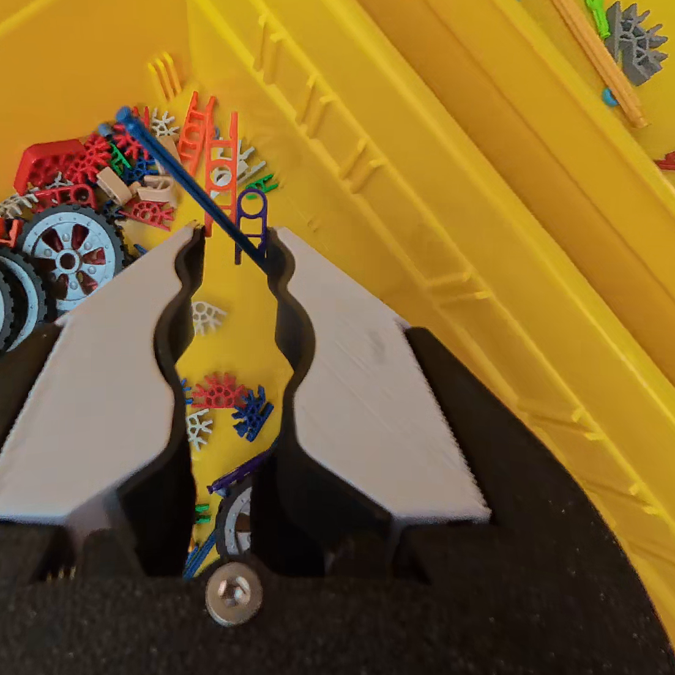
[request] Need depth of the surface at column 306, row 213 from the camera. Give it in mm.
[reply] 202 millimeters
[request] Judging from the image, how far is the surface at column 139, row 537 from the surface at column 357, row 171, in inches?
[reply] 4.7 inches
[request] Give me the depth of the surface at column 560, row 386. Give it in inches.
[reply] 5.8 inches
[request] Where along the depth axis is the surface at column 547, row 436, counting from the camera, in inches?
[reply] 6.8 inches
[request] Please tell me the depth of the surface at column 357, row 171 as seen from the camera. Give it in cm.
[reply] 15.1 centimeters
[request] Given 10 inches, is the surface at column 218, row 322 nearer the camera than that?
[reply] yes
